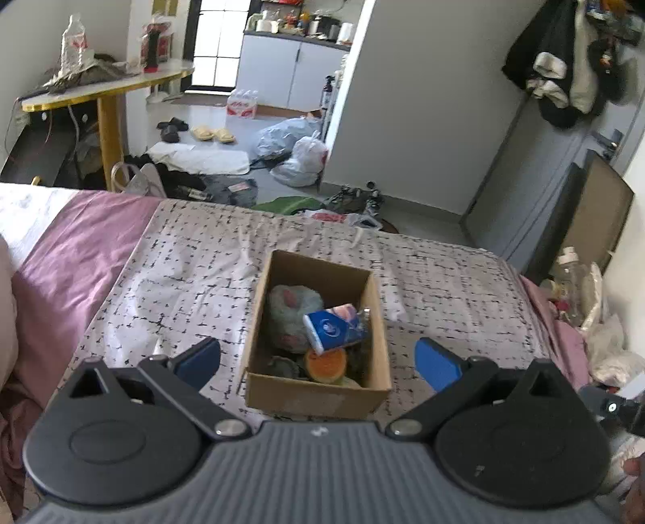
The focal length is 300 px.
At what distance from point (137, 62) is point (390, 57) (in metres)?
1.062

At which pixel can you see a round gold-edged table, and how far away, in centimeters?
(105, 86), 47.0 centimeters

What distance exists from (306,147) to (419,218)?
2.511 feet

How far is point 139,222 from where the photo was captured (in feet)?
1.752

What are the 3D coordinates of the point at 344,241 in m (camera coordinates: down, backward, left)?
(-0.059, -0.623, -0.053)

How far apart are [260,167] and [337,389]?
1597mm

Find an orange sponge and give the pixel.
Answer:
(325, 362)

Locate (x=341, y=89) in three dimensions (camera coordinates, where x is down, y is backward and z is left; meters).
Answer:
(-0.937, -1.363, -0.119)

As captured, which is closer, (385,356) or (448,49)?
(385,356)

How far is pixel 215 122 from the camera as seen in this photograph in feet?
6.764

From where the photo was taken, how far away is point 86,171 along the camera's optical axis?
1.090 metres

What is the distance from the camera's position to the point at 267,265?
1.299ft

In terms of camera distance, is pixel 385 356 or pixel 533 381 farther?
pixel 385 356

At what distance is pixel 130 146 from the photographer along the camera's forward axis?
1349mm

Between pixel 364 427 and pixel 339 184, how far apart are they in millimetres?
1612

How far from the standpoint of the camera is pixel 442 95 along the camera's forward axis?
47.93 inches

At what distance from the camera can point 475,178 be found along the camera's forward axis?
1544 mm

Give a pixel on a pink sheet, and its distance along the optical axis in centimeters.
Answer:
(76, 257), 43.9 centimeters

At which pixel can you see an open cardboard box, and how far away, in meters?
[374,306], 0.399 meters

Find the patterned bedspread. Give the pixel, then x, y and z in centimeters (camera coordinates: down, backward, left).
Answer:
[181,266], at (-0.5, -49.2, 24.2)

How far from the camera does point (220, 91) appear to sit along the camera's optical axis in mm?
2593

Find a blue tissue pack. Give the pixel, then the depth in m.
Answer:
[336, 328], 0.357 m

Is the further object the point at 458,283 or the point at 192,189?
the point at 192,189
